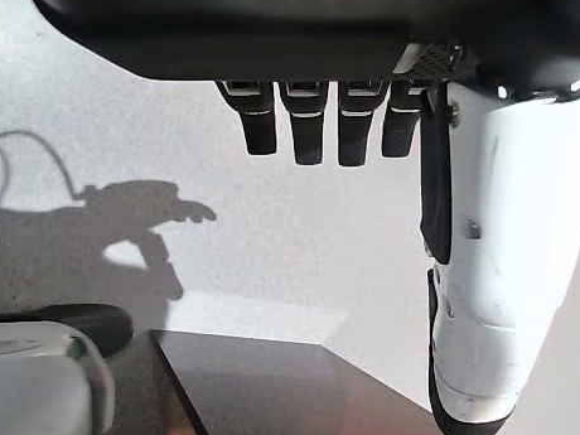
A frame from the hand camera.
Nearer to camera: the surface at (112, 148), or the surface at (342, 209)?
1. the surface at (342, 209)
2. the surface at (112, 148)
Answer: 2
Give me the difference in range between the surface at (304, 276) and the surface at (58, 264), the first being farther.
1. 10.4 cm
2. 16.0 cm
3. 24.7 cm
Answer: 2
Quick one: the surface at (124, 266) nearer the lens than the surface at (404, 319)?
1. No
2. Yes
Answer: 2
Where along the depth axis is the surface at (125, 383), counting from the camera?
1. 26.8 cm
2. 55.7 cm
Answer: 2
